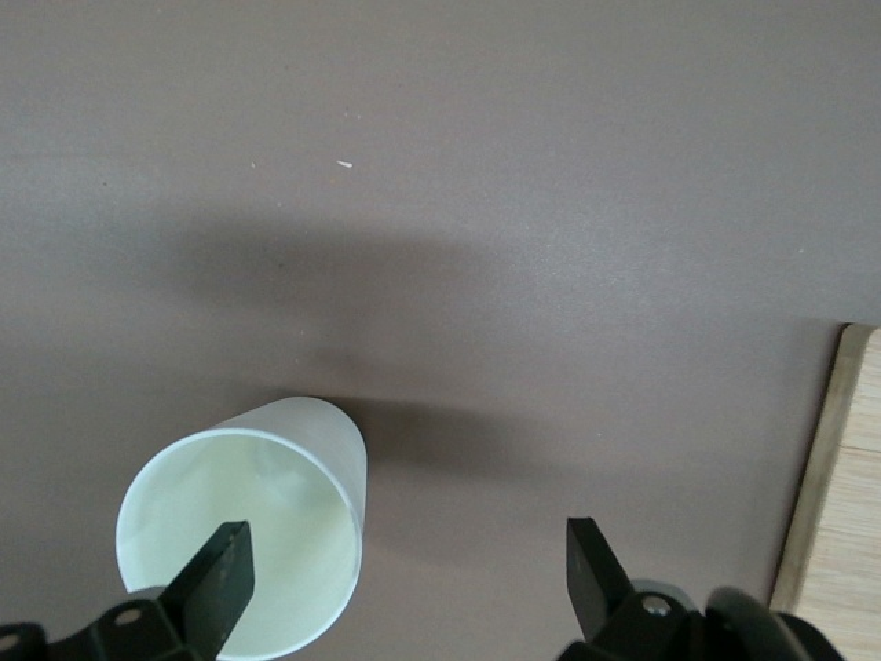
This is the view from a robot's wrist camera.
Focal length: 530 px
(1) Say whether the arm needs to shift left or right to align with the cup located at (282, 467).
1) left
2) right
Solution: 1
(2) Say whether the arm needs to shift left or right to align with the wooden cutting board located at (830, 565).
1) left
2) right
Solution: 2
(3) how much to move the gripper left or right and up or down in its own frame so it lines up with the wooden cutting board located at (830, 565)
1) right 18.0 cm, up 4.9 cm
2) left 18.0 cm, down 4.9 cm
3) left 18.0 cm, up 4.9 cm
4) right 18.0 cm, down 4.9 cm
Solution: 4
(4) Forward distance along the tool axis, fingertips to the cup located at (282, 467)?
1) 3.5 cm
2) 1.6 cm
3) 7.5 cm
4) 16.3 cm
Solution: 3
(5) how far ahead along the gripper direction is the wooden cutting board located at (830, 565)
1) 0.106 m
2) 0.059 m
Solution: 2
